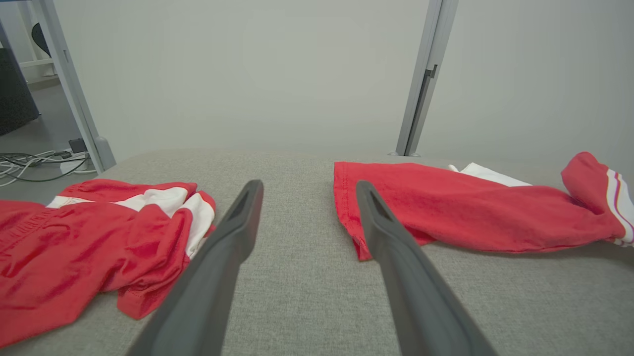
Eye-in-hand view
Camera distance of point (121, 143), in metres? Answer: 0.783 metres
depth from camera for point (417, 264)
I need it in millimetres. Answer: 67 millimetres
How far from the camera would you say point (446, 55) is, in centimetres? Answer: 62.0 centimetres
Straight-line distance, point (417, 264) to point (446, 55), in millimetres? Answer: 714 millimetres
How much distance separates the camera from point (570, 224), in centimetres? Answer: 23.9 centimetres
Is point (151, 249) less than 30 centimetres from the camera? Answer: yes
